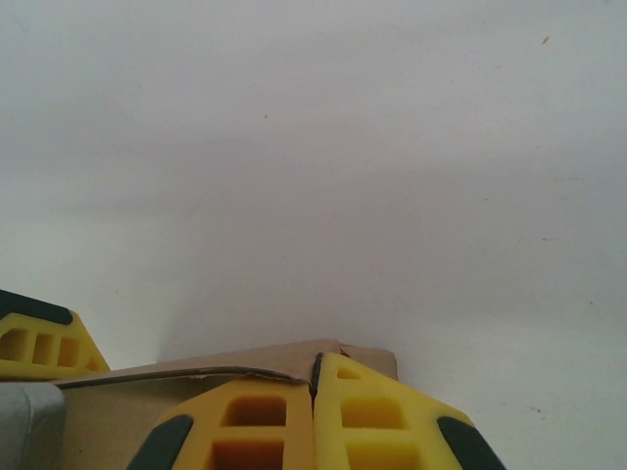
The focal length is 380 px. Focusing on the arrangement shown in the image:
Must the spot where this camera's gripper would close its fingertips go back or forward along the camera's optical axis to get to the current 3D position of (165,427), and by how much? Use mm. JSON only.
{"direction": "back", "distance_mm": 32}

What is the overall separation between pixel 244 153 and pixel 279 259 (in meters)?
0.085

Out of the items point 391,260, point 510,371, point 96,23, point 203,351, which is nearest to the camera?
point 510,371

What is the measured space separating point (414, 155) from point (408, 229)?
4.6 cm

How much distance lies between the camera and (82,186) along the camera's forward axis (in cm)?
31.9

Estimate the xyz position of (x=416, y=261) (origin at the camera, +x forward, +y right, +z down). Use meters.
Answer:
(0.209, 0.055, 0.015)

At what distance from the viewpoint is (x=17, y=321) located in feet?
0.463

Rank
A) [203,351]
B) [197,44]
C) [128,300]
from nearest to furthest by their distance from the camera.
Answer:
[203,351], [128,300], [197,44]

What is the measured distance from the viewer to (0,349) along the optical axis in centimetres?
13.6

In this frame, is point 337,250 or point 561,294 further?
point 337,250

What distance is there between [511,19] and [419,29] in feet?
0.177

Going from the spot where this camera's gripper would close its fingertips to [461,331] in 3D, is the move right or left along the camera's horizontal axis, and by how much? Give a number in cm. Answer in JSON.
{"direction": "right", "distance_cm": 7.3}

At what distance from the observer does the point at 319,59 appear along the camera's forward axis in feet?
0.884

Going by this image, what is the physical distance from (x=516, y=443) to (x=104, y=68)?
0.423m

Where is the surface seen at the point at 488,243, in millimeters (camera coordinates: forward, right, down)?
(199, 90, 5)

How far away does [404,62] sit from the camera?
24.5 centimetres

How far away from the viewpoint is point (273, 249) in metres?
0.241

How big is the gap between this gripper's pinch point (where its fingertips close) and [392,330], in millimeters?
118

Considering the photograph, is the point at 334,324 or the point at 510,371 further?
the point at 334,324

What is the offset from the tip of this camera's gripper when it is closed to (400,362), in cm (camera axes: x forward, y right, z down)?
(10.4, 4.3, 3.1)

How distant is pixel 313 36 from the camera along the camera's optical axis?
27.7 centimetres

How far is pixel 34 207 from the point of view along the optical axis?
1.096ft

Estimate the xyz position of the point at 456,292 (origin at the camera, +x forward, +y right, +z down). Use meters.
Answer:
(0.198, 0.073, 0.030)

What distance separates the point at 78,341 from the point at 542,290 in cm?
21.5

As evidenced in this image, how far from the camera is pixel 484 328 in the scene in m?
0.189

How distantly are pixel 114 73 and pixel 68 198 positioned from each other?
0.398 feet
